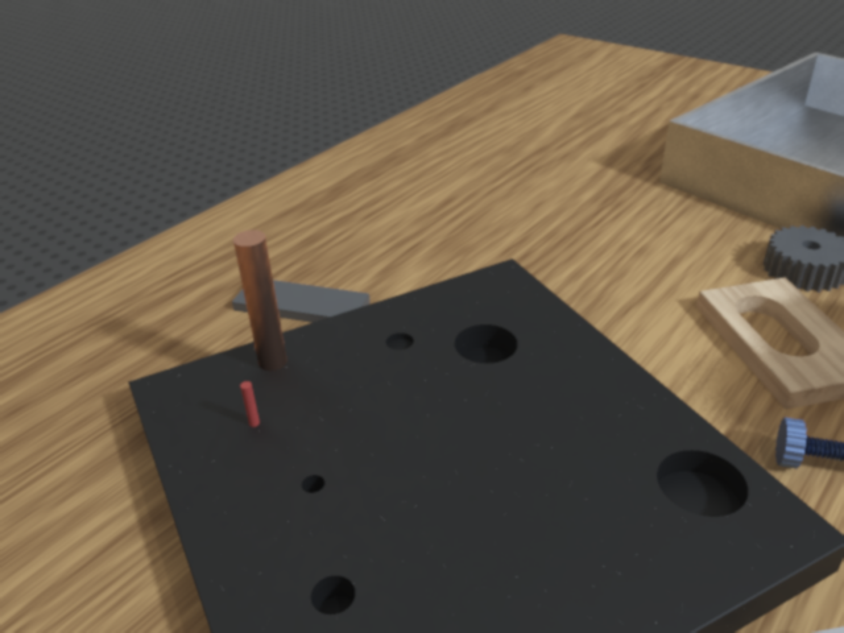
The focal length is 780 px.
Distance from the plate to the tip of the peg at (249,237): 6.3 cm
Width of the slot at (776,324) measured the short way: 2.4 cm
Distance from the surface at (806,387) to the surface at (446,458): 15.9 cm
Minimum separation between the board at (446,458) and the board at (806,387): 4.8 cm
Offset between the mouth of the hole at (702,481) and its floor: 1.2 cm
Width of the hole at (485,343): 2.9 cm
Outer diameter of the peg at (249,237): 1.3 cm
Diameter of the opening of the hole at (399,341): 1.3 cm
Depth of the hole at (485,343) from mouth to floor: 1.4 cm
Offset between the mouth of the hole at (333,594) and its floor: 1.2 cm
